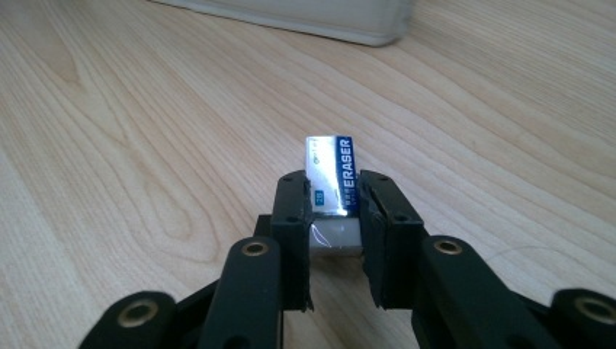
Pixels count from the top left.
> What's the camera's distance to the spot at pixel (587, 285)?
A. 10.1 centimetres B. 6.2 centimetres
A
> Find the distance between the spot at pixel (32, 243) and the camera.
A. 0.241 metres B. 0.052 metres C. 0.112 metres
C
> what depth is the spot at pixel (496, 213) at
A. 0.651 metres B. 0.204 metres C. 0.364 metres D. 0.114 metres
D
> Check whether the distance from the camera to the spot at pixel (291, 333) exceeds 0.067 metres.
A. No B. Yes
B
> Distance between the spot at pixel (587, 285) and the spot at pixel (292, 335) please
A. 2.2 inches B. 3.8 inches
B
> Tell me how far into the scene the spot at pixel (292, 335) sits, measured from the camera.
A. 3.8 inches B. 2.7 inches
A
